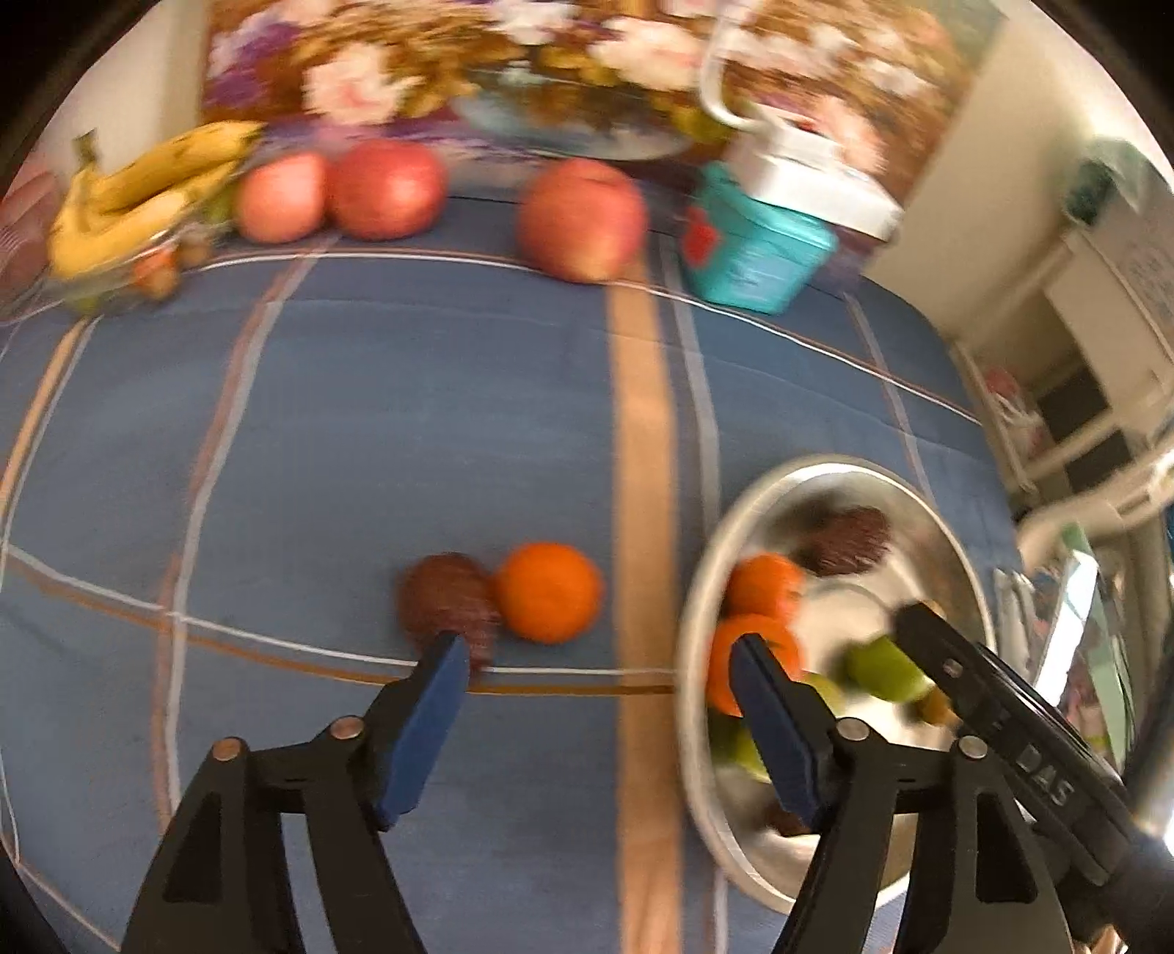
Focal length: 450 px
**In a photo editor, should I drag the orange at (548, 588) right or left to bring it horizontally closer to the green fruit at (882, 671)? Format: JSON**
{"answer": "right"}

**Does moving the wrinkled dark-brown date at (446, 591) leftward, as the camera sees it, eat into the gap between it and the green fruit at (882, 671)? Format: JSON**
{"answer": "no"}

